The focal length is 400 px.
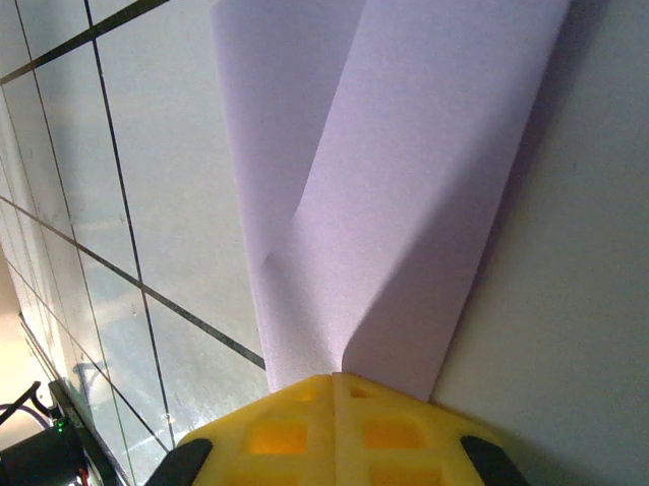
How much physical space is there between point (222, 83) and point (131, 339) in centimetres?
16.1

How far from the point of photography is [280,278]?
9.9cm

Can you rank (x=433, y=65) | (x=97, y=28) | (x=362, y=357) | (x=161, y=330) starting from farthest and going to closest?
(x=161, y=330)
(x=97, y=28)
(x=362, y=357)
(x=433, y=65)

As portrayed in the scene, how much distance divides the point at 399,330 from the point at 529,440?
0.03 meters

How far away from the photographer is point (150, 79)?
123 millimetres

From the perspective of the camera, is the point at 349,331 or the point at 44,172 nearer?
the point at 349,331

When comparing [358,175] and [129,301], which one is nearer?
[358,175]

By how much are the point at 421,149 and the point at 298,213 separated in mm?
33

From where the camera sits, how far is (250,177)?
9.8 centimetres

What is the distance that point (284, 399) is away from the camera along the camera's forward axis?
77mm

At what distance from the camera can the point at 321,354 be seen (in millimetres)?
94

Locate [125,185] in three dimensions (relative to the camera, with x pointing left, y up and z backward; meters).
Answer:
(0.080, 0.023, -0.160)

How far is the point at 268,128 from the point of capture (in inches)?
3.51

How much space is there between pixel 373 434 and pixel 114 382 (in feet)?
0.83

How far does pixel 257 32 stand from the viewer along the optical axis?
8.4 cm

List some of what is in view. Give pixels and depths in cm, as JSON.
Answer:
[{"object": "paper", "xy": [406, 182], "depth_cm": 6.7}]

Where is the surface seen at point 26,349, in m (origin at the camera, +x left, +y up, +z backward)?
(0.489, -0.175, -0.651)

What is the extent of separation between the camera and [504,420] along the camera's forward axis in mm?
65
